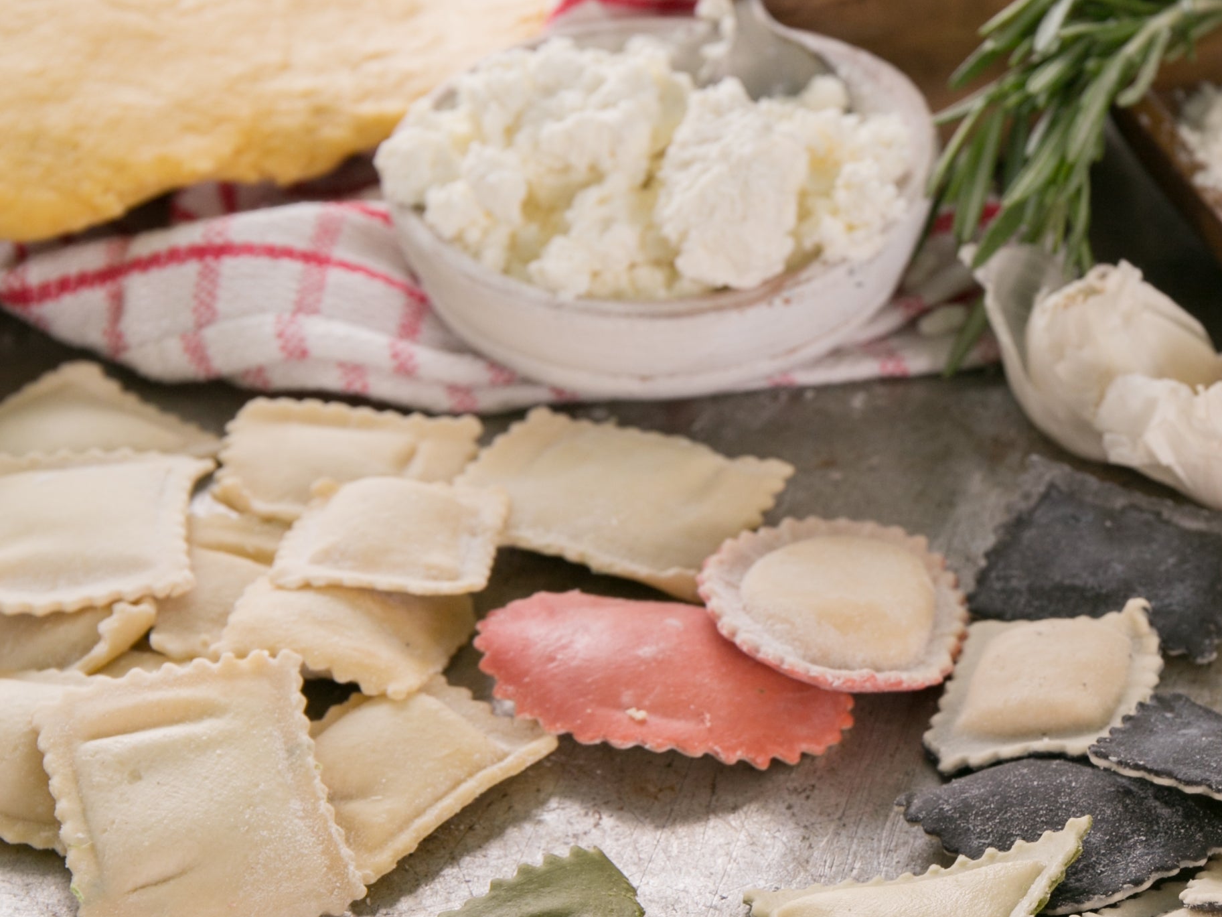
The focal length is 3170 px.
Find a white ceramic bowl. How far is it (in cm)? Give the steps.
Position in the image: (700, 319)
Edges: (472, 345), (928, 181)
Size in the image = √((928 − 472)² + (345 − 181)²) = 485 px
Physical size ≈ 10.4 cm
Distance = focal length × physical size ÷ size in the image = 3170 × 10.4 ÷ 485 = 68.0 cm
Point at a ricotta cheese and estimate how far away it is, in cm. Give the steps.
Position in the image: (645, 173)
Edges: (379, 157), (904, 189)
Size in the image = √((904 − 379)² + (189 − 157)²) = 526 px
Physical size ≈ 11.1 cm
Distance = focal length × physical size ÷ size in the image = 3170 × 11.1 ÷ 526 = 66.9 cm
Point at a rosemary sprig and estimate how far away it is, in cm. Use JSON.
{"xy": [1079, 80], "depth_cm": 69.5}
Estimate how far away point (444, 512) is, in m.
0.644
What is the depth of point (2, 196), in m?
0.678
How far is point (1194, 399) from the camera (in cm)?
64.9
